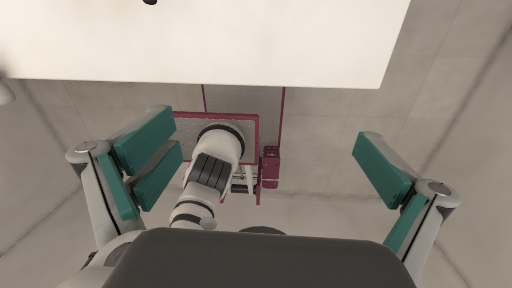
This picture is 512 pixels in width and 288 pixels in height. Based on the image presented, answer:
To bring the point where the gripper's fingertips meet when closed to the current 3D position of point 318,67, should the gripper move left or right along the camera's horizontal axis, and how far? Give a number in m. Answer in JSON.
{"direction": "right", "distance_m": 0.163}

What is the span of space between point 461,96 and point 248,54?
174.8 cm

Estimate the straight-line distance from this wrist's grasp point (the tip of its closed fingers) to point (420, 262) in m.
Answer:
0.094

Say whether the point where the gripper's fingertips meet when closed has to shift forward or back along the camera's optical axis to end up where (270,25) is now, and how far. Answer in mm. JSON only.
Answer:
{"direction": "forward", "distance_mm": 344}

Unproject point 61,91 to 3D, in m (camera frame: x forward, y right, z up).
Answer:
(1.562, -1.572, 0.424)

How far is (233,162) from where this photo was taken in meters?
0.591

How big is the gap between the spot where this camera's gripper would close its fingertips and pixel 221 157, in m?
0.458

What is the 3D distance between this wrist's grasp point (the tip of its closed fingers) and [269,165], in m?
1.215

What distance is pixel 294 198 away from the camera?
1977mm

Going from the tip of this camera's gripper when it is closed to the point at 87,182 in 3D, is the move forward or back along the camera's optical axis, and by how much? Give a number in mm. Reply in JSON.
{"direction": "back", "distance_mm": 63}

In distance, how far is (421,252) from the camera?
6.3cm

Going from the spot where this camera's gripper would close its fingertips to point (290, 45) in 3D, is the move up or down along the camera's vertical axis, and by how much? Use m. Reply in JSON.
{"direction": "up", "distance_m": 0.250}

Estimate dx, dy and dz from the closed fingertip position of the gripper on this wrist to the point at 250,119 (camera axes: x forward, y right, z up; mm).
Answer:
(523, -25, 80)

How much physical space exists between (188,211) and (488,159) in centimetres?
184.8

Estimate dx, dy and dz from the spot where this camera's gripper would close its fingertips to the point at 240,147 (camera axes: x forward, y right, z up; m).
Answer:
(0.511, -0.058, -0.015)

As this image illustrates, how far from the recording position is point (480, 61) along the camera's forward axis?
1271 mm

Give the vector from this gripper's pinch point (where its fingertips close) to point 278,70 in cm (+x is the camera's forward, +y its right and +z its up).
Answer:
(39.9, 5.6, 19.9)

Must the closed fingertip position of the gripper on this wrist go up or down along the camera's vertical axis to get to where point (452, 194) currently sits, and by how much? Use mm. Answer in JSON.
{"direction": "down", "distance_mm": 24}

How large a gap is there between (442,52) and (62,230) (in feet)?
10.429

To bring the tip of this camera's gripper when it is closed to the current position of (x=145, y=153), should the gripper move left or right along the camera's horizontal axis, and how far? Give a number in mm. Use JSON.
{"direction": "left", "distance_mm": 63}
